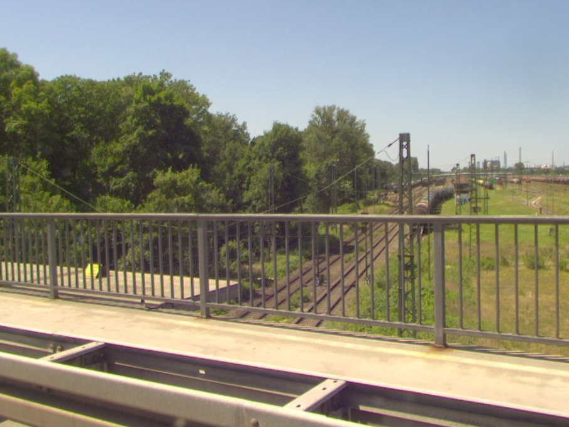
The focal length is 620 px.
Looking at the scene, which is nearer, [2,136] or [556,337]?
[556,337]

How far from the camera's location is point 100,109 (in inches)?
2866

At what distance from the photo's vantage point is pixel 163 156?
66545 millimetres

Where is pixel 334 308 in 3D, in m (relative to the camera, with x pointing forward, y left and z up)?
(47.78, -3.81, -7.01)

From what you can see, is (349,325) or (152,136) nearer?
(349,325)

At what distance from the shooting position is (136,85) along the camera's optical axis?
72.4 metres

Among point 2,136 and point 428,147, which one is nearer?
point 428,147

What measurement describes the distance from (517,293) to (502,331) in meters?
14.4

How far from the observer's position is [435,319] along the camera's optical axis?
123 ft

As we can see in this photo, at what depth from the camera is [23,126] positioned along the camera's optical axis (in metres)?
60.8

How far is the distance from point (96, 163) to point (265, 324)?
116ft

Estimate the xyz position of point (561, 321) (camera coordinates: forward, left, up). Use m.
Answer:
(40.74, -18.03, -6.72)

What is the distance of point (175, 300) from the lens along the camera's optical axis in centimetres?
627

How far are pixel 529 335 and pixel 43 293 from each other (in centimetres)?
3507

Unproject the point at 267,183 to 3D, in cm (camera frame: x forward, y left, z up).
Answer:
(7750, 216, 367)

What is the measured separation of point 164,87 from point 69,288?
68.1m

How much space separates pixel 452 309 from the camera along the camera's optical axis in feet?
129

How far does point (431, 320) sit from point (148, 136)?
40.0 metres

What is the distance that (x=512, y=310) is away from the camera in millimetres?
43655

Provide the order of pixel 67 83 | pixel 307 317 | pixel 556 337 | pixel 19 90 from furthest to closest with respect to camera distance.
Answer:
pixel 67 83 → pixel 19 90 → pixel 307 317 → pixel 556 337

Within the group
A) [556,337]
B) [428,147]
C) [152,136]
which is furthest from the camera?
[152,136]

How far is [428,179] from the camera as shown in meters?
53.0

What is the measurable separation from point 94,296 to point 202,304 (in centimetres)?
137
